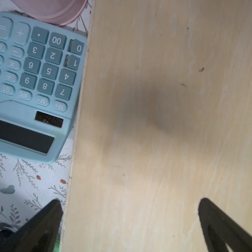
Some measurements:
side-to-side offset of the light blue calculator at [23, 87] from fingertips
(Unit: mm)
Probably 124 mm to the left.
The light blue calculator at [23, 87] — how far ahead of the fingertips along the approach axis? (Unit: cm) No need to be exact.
11 cm or so.
